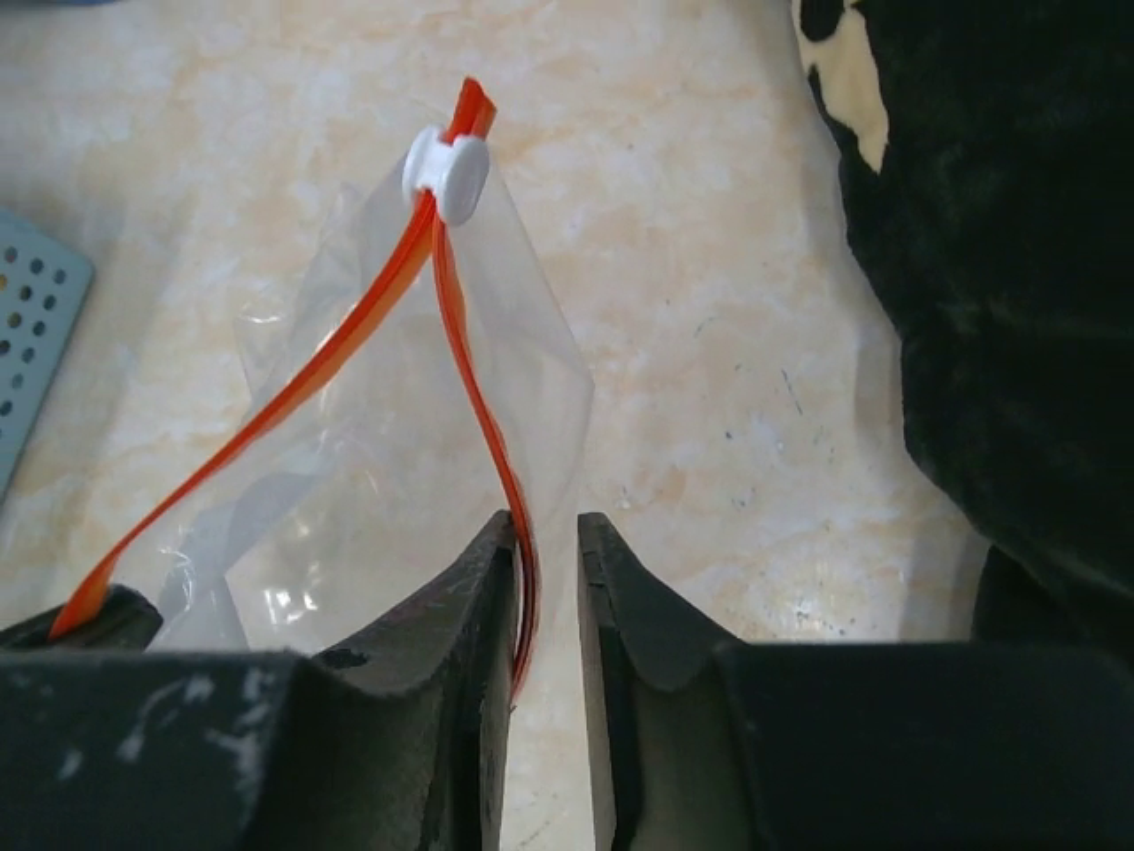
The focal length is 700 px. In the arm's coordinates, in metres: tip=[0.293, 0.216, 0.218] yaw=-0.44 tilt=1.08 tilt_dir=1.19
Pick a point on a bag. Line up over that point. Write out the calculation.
Bag: at (357, 479)
Where the gripper would land: (595, 555)
Offset right in the image ~ -0.123 m
Offset up in the image ~ 0.037 m
Image right, in the arm's axes = (cos(yaw), sin(yaw)) = (cos(-0.44), sin(-0.44)) = (0.905, -0.426)
Image up, in the arm's axes = (-sin(yaw), cos(yaw)) = (0.426, 0.905)
Move = offset right * image right + offset up * image up = -0.123 * (0.905, -0.426) + 0.037 * (0.426, 0.905) = (-0.096, 0.086) m
Goal = tip + move = (0.293, 0.216) + (-0.096, 0.086) = (0.197, 0.302) m
Length of the move = sqrt((-0.096)**2 + 0.086**2) = 0.129 m
Lined up before the move (within 0.02 m)? 0.129 >= 0.02, so no
